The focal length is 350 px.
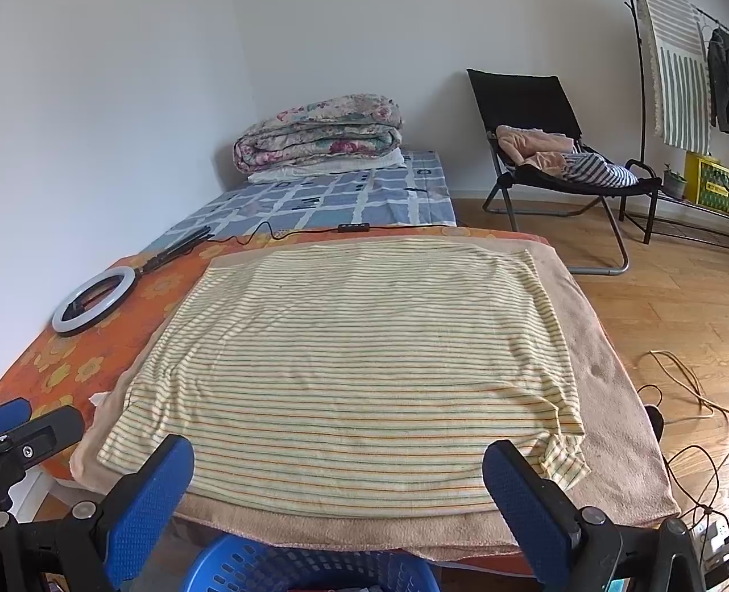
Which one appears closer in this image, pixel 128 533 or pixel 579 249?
pixel 128 533

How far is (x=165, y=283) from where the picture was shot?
2.151 feet

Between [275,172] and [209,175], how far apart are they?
0.979 feet

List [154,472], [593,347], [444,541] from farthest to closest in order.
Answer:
[593,347] → [444,541] → [154,472]

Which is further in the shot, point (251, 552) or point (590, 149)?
point (590, 149)

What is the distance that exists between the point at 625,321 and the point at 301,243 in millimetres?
956

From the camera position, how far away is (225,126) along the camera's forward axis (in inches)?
57.54

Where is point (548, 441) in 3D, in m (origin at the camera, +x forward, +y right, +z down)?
(0.270, 0.173, 0.127)

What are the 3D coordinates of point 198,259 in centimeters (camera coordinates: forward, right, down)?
(72.8, -37.2, -8.9)

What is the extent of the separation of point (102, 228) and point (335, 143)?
37.22 inches

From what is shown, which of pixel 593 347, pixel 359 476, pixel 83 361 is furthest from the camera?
pixel 83 361

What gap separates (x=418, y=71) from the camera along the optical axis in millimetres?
1542

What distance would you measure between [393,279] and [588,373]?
0.302 meters

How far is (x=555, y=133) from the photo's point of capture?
1.324 metres

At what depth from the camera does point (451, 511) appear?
225 millimetres

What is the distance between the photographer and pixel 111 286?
685 mm

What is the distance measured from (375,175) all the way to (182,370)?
1070 mm

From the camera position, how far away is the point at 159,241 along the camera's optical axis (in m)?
1.015

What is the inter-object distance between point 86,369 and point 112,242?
1.927 feet

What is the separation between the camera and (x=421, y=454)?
277mm

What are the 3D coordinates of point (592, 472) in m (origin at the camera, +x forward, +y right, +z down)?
(0.237, 0.212, 0.150)

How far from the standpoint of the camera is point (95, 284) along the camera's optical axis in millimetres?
686

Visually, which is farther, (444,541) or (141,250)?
(141,250)
